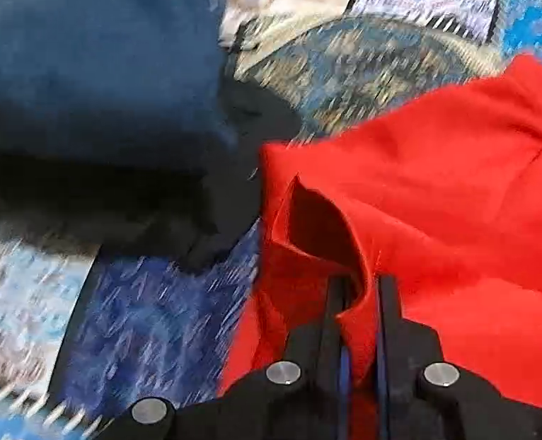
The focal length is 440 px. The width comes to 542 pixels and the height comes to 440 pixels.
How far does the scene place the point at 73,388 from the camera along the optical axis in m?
0.194

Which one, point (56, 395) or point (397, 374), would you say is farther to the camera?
point (56, 395)

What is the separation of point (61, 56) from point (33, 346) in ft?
0.470

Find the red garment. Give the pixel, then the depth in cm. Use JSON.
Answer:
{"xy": [505, 218], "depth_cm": 24.3}

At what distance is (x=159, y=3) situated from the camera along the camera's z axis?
176mm

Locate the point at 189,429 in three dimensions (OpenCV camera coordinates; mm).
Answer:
(-17, 39, 74)

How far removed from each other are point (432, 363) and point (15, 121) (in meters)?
0.161

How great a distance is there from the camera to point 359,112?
30.1 cm

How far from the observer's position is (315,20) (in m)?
0.321

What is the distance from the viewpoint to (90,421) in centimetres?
18.9

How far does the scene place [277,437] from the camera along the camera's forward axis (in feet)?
0.235

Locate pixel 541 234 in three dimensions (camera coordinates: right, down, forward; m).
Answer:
(0.173, 0.013, 0.243)

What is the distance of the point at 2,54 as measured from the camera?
0.134 metres

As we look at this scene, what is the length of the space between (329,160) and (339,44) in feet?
0.415

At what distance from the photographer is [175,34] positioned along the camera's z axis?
16.6 cm

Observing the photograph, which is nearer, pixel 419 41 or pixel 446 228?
pixel 446 228

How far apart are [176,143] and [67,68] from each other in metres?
0.056

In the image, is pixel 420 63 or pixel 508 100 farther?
pixel 420 63
